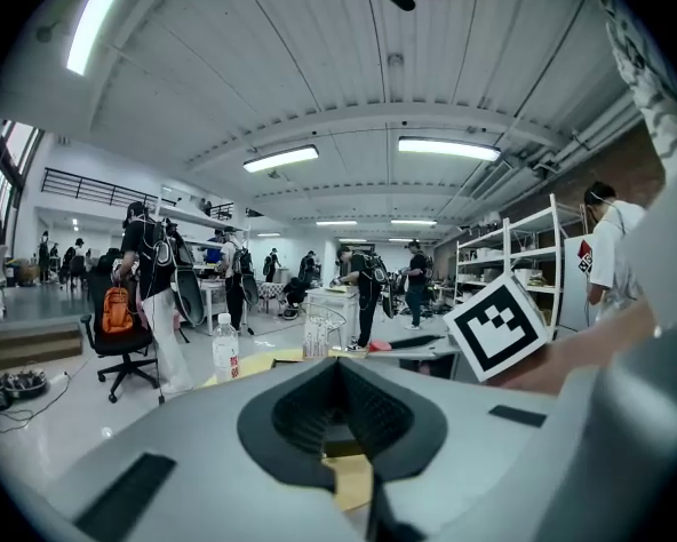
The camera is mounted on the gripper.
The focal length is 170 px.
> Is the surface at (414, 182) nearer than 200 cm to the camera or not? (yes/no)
No.
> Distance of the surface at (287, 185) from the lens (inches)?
138.7 in.
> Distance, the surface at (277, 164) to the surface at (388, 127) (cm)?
154.5 cm.
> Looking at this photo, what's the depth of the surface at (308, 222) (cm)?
474.3 cm.
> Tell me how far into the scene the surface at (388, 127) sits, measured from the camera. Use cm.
176.4 cm.
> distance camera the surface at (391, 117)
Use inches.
55.7 in.
